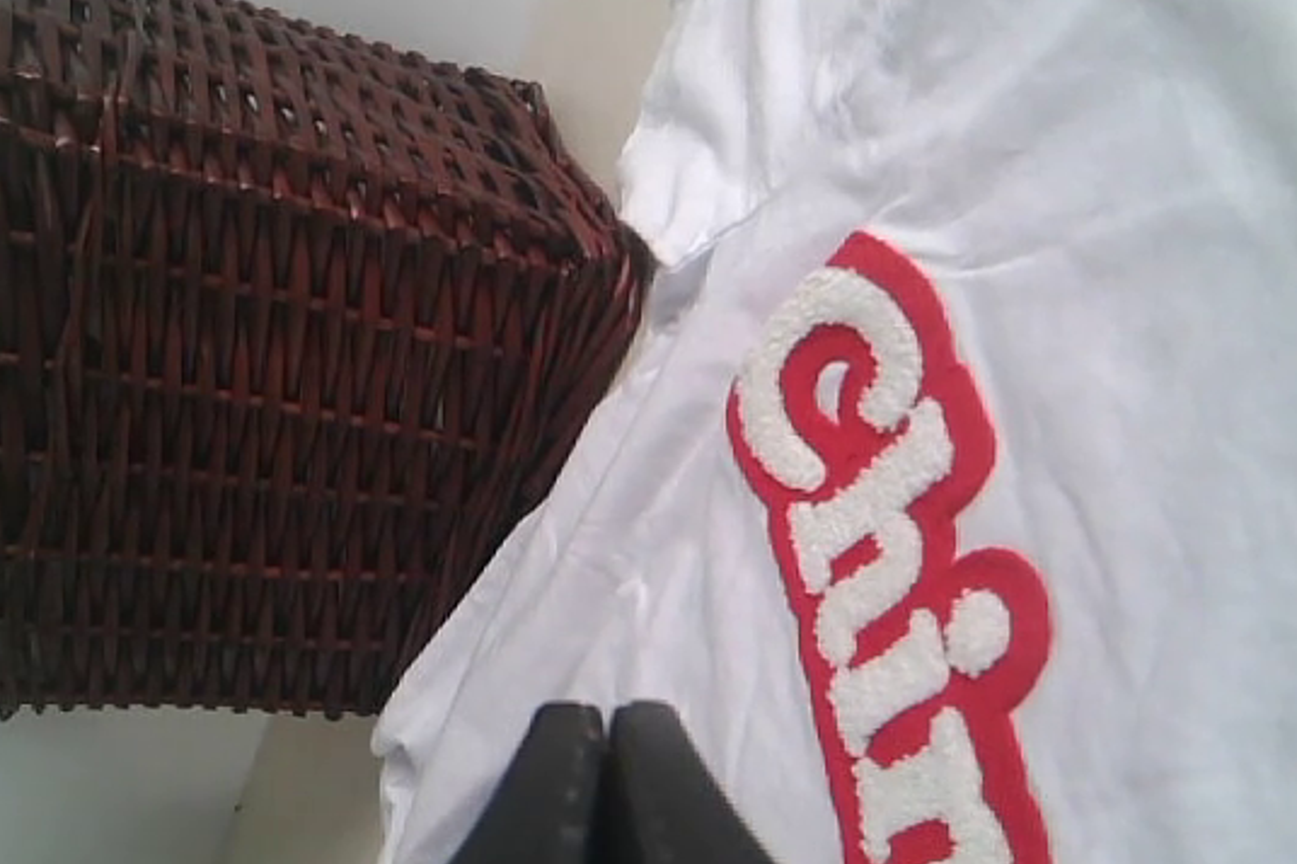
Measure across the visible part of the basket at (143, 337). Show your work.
True span ≈ 32.1 cm
Opposite edges: (239, 1), (239, 710)
Apparent span = 710 - 1 = 709 px
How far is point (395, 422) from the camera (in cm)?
48.6
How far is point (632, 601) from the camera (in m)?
0.43
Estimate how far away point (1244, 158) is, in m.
0.24
